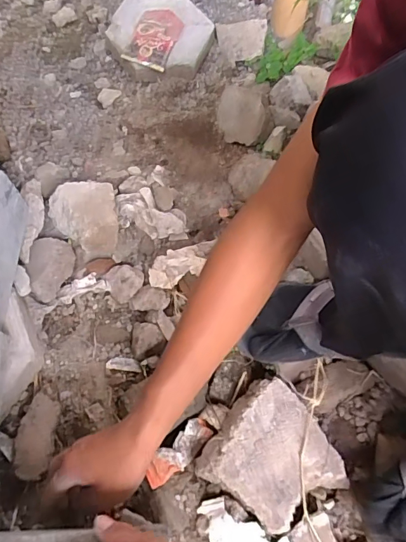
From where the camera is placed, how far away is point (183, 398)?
42.8cm

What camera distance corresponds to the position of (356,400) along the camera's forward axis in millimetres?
575

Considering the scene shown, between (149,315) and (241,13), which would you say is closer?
(149,315)

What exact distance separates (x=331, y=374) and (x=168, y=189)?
0.380 m

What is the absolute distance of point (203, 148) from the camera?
2.460ft

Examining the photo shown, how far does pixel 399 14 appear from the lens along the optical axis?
0.215 meters

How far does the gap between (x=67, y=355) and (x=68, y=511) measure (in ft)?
0.610

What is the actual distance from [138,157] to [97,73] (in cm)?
23.6

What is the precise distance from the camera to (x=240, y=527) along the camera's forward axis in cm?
48.7

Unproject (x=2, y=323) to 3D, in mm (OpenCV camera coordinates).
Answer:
(-259, 66, 534)

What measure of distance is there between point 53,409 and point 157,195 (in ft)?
1.145

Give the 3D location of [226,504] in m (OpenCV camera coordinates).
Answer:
(0.027, 0.268, 0.502)

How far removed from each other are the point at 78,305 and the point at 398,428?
470mm

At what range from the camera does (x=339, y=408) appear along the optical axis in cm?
58.1

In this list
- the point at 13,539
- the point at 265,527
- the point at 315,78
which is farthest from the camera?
the point at 315,78

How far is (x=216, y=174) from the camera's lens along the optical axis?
2.370 feet

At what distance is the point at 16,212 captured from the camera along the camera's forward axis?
0.575 m

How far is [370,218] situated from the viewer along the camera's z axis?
0.178m

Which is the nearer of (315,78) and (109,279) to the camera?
(109,279)

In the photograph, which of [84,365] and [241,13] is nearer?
[84,365]

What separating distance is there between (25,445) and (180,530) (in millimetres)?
205

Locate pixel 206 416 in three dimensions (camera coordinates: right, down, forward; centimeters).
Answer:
(0.4, 18.7, 55.4)

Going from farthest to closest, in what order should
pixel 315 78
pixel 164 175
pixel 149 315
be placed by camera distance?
pixel 315 78, pixel 164 175, pixel 149 315
